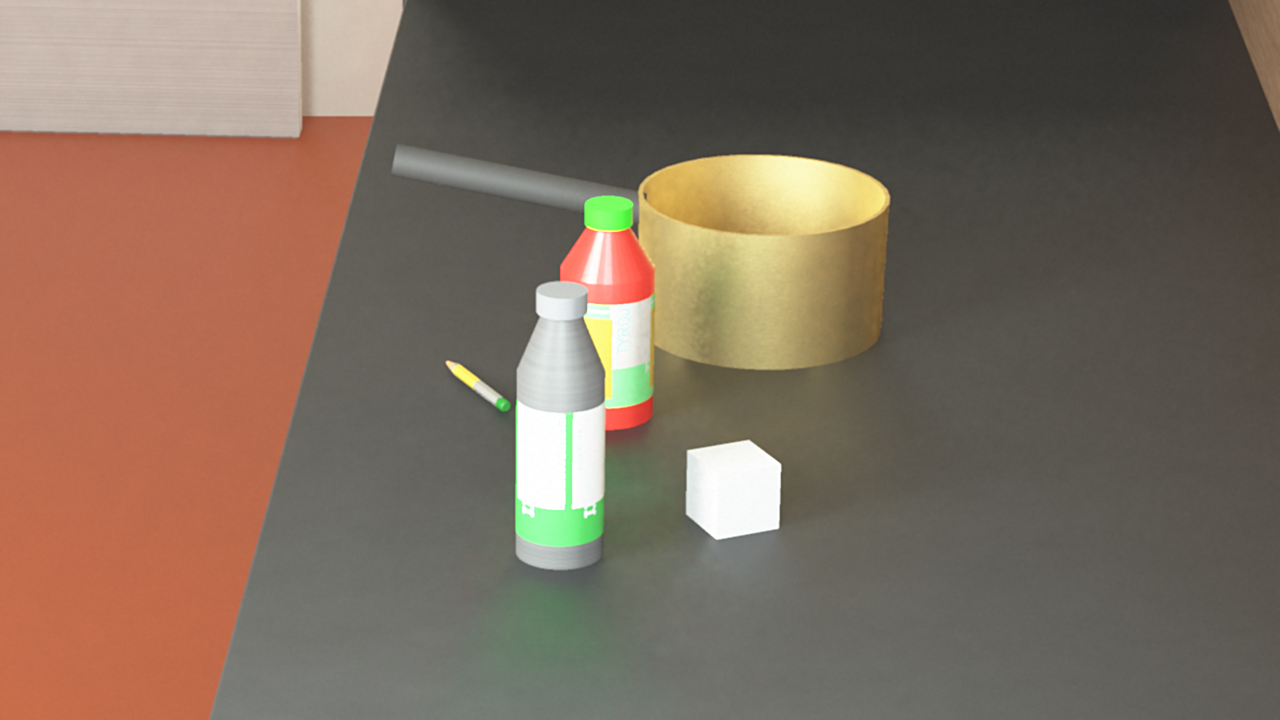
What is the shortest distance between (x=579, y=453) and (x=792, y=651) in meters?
0.181

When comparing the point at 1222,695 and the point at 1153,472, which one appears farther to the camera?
the point at 1153,472

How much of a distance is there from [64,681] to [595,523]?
1.454 meters

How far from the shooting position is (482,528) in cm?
250.7

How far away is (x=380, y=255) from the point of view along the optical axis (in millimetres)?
2959

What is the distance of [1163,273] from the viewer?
295.1 centimetres

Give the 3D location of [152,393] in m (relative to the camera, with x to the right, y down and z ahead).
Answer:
(-0.525, 0.036, 4.473)

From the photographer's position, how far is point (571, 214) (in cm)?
304.9

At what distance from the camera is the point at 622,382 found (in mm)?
2649

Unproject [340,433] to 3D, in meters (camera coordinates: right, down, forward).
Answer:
(-0.191, 0.047, 2.645)

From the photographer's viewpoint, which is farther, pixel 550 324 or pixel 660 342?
pixel 660 342

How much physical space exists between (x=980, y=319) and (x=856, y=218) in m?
0.110

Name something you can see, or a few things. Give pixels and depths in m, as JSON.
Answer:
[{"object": "pencil", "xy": [479, 386], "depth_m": 2.708}, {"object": "bottle", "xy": [560, 435], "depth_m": 2.421}]

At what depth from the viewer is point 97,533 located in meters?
4.120

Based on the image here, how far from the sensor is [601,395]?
2.428 meters

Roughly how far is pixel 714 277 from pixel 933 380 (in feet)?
0.526

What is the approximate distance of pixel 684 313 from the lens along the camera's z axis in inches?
108.93

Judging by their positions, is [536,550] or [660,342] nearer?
[536,550]
